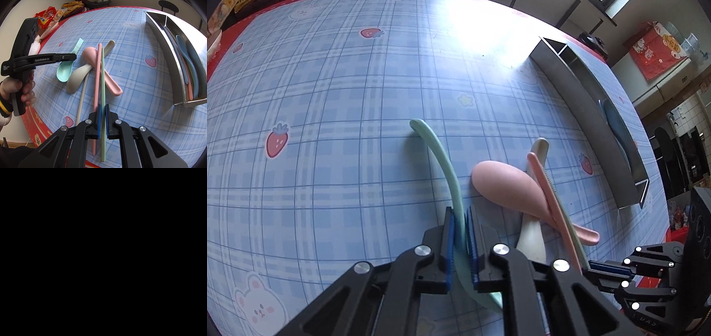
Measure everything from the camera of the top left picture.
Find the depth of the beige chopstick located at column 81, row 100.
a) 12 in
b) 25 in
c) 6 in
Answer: c
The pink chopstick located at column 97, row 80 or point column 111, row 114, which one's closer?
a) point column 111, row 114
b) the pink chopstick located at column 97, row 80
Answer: a
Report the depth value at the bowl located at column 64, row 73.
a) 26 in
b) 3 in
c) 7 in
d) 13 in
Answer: c
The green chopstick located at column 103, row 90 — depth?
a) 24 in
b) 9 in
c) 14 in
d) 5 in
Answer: d
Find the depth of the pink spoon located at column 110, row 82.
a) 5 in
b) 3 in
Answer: a
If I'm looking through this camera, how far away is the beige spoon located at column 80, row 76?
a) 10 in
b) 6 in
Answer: b
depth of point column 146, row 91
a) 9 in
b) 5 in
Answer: b
